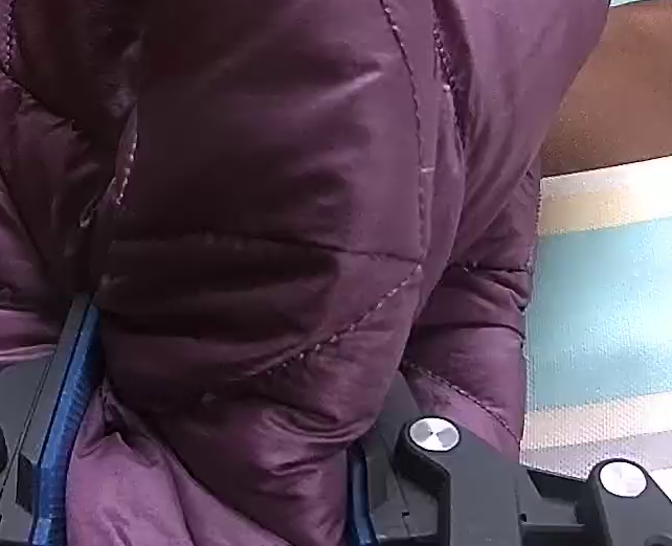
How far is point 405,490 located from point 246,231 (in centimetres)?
4.1

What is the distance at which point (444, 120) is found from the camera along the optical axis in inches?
3.64

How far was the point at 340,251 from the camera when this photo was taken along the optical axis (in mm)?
80

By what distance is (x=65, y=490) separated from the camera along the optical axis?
3.23 inches

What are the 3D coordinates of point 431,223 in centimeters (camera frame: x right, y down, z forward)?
(1.4, -0.7, 9.5)

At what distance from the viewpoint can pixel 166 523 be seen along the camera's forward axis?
83 millimetres

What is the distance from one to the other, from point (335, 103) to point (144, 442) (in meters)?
0.057

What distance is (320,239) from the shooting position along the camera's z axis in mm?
80

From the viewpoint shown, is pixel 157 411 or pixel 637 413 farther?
pixel 637 413

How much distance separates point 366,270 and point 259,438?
26 millimetres

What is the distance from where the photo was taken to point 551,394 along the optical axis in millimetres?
141

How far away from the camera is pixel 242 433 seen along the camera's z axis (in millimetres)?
85

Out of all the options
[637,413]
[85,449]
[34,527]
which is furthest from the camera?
[637,413]

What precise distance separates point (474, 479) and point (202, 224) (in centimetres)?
4.9

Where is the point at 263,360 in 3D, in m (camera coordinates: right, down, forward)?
(-0.009, 0.011, 0.083)

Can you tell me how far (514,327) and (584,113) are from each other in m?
0.072

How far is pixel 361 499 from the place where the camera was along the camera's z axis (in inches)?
3.26

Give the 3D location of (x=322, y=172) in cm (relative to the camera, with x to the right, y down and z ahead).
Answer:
(-0.2, -1.2, 7.8)

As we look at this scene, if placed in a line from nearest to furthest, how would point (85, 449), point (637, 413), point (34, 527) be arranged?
1. point (34, 527)
2. point (85, 449)
3. point (637, 413)

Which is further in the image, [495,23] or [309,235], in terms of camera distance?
[495,23]

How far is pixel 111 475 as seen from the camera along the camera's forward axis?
86mm

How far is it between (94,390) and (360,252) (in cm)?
4.8

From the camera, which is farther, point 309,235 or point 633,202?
point 633,202
